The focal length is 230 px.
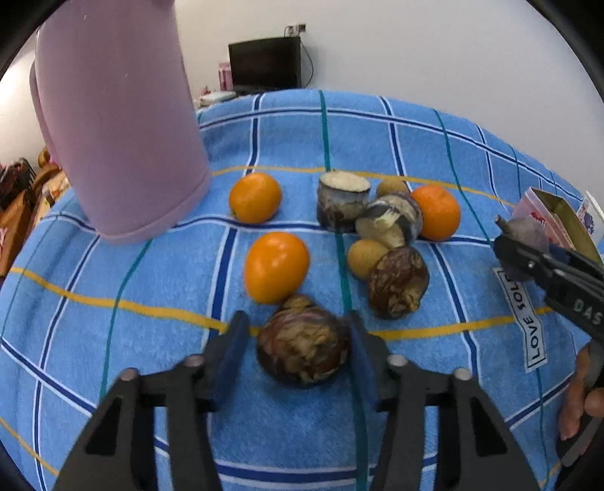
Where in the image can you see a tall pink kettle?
(117,125)

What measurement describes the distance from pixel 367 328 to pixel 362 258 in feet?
0.130

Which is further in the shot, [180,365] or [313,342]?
[313,342]

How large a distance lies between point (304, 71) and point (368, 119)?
1.567 m

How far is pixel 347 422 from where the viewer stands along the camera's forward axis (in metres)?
0.087

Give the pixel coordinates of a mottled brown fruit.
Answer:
[304, 342]

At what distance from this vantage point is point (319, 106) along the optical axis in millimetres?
221

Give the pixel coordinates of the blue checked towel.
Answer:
[148, 343]

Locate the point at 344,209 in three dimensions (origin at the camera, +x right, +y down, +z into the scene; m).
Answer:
(0.031, -0.032, 0.144)

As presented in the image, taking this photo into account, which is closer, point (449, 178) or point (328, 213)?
point (328, 213)

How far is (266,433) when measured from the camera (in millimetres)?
84

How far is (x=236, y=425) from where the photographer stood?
0.281 ft

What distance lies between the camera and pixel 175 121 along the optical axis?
13.5 centimetres

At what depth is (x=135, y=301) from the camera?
4.96 inches

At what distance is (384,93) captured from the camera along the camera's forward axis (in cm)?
105.2

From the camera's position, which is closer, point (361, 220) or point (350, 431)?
point (350, 431)

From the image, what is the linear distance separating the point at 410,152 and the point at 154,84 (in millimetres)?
253

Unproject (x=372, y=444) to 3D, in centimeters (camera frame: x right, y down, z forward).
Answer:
(3.6, 8.8, 7.8)

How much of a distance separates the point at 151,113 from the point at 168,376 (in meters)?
0.160

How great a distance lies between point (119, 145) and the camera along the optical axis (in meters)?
0.109
